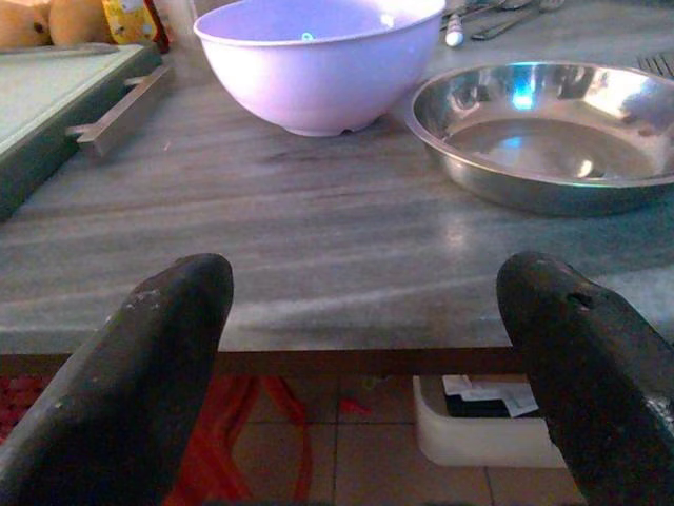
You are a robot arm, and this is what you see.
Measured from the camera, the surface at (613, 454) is 0.062 metres away.
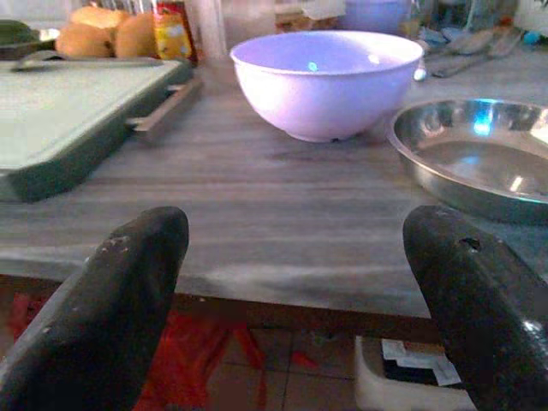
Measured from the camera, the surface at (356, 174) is 0.229 metres away.
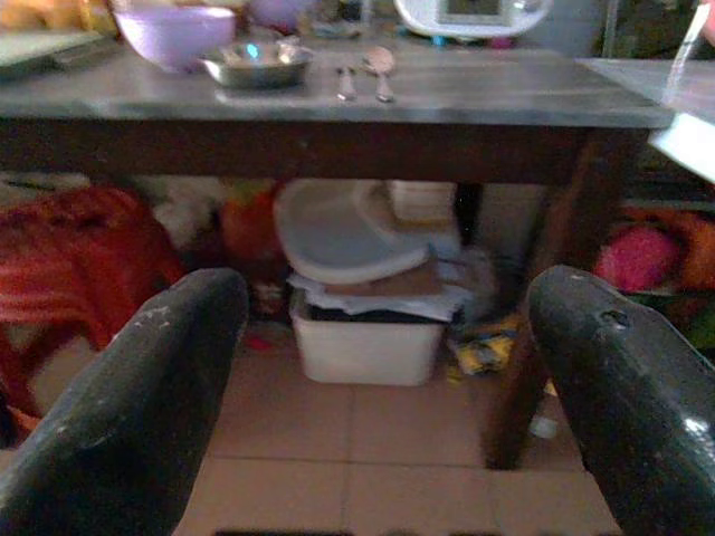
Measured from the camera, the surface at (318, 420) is 0.927 metres away.
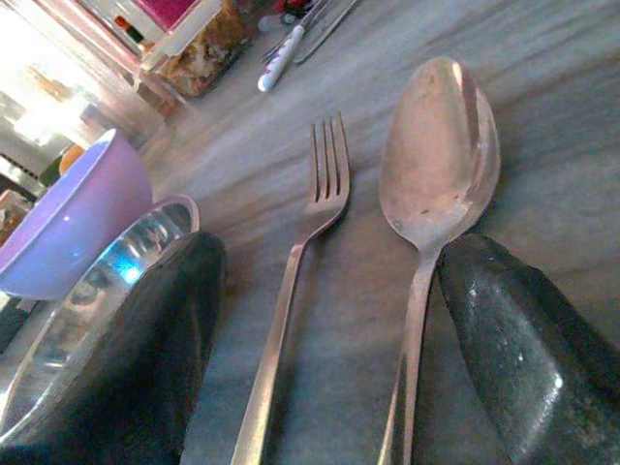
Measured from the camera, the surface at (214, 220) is 0.230 metres away.
